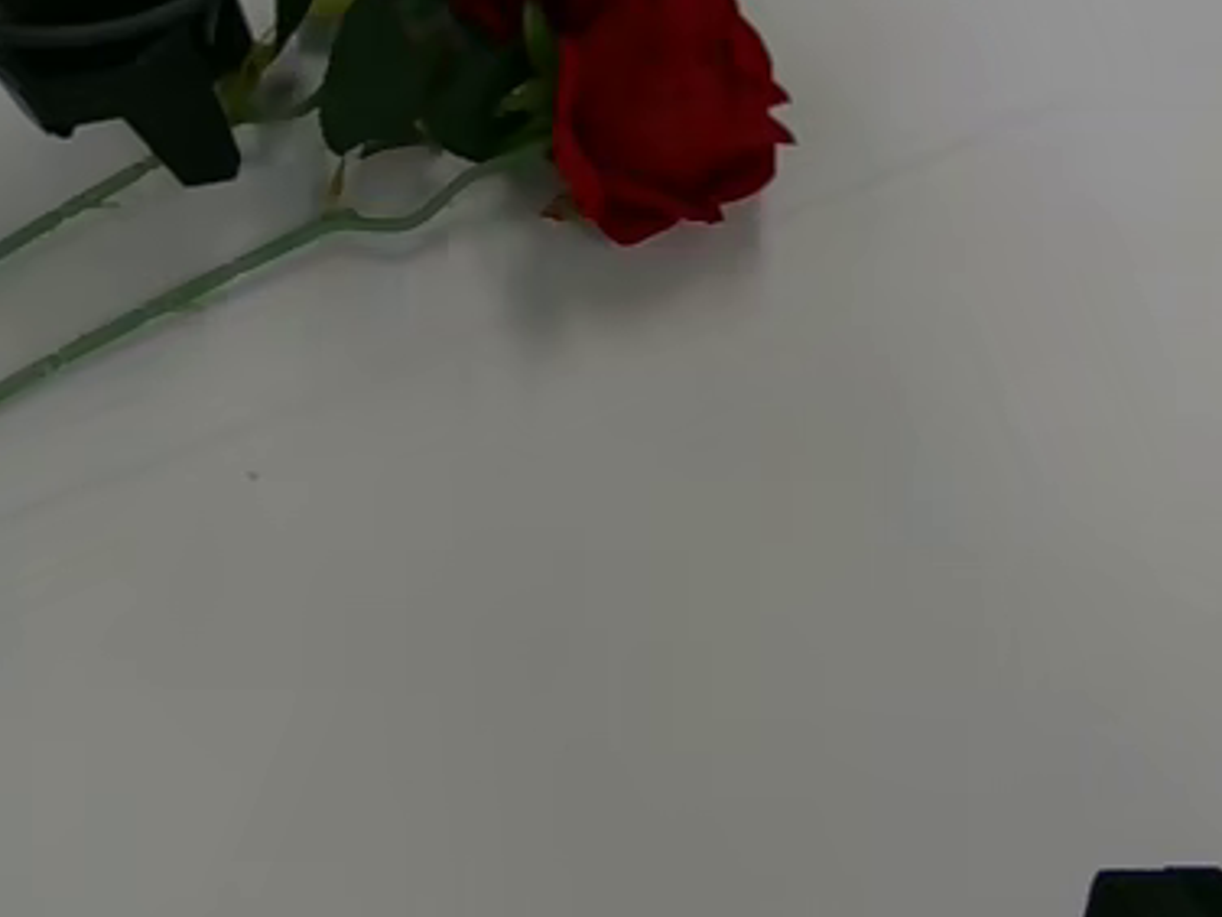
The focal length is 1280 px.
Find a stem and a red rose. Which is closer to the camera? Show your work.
Stem: pixel (193, 291), depth ≈ 42.9 cm
Red rose: pixel (671, 102), depth ≈ 36.3 cm
Depths: 36.3 < 42.9
Closer: red rose
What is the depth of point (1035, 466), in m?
0.358
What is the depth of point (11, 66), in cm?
35.7
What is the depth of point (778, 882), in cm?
32.5
